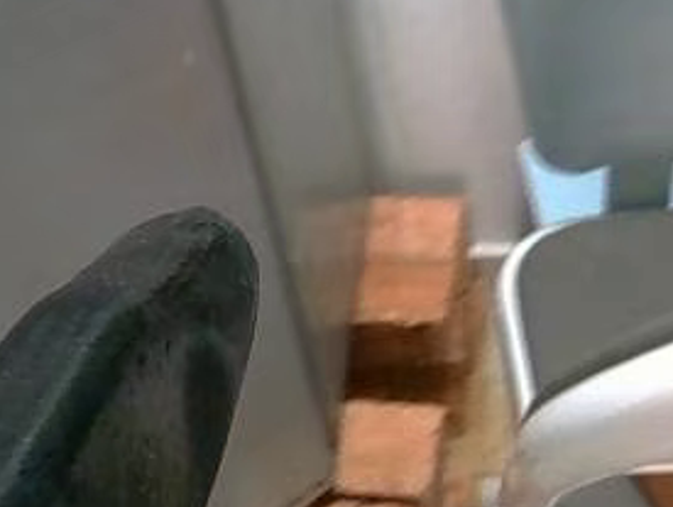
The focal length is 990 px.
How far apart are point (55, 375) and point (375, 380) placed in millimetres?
897

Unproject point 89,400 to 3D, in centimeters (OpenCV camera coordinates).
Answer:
(-1.6, 1.0, 7.1)

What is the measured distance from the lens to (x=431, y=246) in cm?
97.7

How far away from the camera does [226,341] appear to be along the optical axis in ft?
0.33

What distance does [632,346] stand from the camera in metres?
0.21

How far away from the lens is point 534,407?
0.23 meters

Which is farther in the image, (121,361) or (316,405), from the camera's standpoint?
(316,405)

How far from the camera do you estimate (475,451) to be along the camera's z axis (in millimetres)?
963

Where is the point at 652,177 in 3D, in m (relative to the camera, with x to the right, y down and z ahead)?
(0.210, -0.051, 0.639)

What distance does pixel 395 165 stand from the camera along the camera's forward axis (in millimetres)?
1080

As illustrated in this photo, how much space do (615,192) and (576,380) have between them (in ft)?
1.49

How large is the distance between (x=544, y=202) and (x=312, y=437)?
0.944 ft

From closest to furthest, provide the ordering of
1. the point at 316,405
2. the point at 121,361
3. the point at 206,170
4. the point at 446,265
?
1. the point at 121,361
2. the point at 206,170
3. the point at 316,405
4. the point at 446,265

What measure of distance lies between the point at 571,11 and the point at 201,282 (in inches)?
19.28

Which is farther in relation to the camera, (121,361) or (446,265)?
(446,265)

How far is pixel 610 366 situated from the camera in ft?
0.69

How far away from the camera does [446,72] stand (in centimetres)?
99.2

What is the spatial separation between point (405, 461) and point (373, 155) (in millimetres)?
384

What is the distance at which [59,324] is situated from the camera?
77 mm

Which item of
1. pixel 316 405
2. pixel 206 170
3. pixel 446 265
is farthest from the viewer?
pixel 446 265

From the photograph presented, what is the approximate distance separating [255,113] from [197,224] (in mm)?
484

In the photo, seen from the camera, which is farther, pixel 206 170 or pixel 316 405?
pixel 316 405

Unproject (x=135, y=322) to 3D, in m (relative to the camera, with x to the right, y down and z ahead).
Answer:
(-0.015, 0.005, 0.078)
